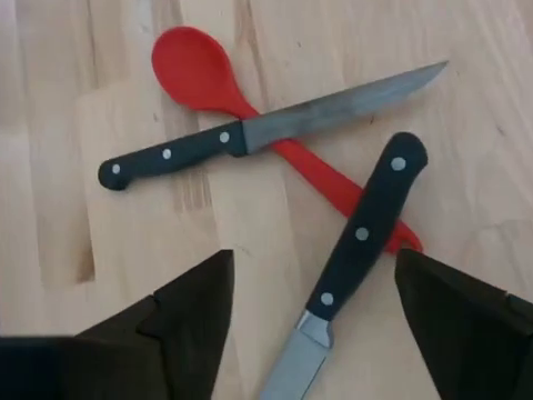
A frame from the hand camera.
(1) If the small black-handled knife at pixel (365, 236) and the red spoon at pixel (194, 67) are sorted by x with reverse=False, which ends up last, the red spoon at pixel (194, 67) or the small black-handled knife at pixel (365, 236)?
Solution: the small black-handled knife
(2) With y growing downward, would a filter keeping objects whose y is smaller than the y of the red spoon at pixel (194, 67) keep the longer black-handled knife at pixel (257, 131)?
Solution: no
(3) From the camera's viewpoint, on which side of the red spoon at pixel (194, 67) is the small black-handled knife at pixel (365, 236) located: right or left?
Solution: right
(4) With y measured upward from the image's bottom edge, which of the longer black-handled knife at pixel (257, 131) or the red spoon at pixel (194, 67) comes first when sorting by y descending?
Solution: the red spoon
